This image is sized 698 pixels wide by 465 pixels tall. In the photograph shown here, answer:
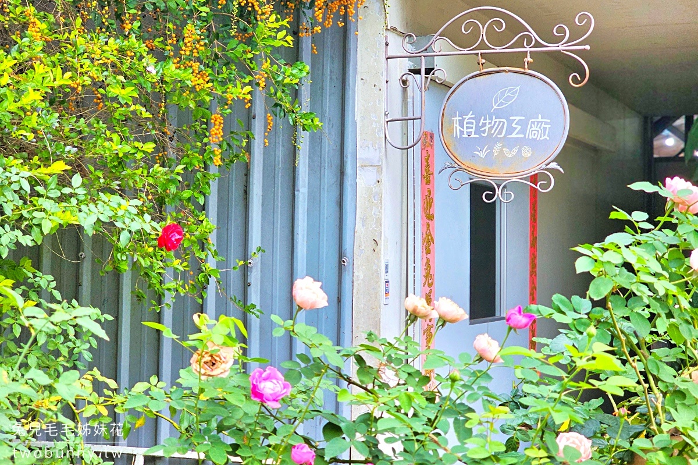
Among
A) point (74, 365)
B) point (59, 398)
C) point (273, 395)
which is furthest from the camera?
point (74, 365)

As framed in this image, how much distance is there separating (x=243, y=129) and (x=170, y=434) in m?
1.31

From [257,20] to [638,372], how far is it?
2.36 metres

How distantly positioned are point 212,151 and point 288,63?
1092 mm

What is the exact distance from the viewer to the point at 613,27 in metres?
8.24

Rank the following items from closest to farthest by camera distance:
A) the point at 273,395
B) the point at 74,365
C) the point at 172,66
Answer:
the point at 273,395, the point at 172,66, the point at 74,365

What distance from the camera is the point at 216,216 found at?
224 inches

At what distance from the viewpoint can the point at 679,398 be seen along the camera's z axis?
2.91 m

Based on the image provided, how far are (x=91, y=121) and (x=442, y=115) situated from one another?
1635mm

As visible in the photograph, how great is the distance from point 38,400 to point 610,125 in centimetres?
1100

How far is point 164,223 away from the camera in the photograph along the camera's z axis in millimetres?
4227

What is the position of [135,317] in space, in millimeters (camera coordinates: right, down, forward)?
(-910, 362, 5762)

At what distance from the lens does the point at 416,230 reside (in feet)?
20.2

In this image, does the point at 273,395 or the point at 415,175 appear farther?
the point at 415,175

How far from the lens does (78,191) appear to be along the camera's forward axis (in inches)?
138

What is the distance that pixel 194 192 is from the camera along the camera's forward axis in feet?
14.9

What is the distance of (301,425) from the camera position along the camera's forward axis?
571 centimetres

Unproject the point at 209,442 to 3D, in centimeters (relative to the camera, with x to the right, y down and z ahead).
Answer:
(-29, 44, 281)

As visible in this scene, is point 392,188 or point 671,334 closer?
point 671,334

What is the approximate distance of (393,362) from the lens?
3088 mm

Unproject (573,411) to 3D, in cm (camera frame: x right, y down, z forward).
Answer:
(45, 36, 274)

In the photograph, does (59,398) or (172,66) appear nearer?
(59,398)

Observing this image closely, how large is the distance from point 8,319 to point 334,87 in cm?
231
